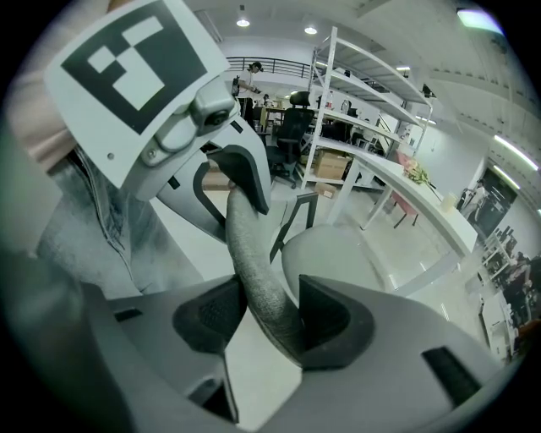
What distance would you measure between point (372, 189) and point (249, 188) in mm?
2710

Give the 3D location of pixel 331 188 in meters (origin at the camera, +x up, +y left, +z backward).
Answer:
(0.318, -0.786, -1.571)

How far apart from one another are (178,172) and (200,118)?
0.144 ft

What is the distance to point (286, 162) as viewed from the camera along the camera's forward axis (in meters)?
1.451

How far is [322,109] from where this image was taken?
1073mm

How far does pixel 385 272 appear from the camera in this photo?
860 mm

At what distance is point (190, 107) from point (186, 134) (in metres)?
0.018

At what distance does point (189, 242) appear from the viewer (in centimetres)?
97.6

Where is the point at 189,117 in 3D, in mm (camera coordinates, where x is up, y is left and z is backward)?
(65, 56, -66)

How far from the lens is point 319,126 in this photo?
1206 mm

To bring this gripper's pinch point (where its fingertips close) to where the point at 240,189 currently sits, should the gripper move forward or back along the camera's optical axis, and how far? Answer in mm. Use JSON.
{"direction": "forward", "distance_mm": 50}

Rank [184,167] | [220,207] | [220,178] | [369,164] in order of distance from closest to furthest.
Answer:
[184,167] < [369,164] < [220,207] < [220,178]

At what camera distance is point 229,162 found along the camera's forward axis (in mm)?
143

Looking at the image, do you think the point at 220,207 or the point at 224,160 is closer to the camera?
the point at 224,160

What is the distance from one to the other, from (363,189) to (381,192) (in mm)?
491

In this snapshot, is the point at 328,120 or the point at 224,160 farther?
the point at 328,120

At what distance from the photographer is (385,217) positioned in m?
1.449

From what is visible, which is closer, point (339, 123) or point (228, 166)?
point (228, 166)

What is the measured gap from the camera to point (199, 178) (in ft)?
0.319

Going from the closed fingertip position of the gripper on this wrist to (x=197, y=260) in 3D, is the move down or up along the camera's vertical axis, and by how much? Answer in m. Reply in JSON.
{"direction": "down", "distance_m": 0.320}

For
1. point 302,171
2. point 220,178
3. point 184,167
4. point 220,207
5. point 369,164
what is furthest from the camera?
point 302,171

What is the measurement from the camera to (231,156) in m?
0.132

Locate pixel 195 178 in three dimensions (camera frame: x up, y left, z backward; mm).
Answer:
(28, 63, -94)

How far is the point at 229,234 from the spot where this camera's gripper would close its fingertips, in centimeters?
4.5

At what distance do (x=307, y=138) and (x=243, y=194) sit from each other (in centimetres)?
171.6

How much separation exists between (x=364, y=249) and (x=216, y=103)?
1423mm

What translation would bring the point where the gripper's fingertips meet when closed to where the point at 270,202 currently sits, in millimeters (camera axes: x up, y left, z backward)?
(65, -5, -51)
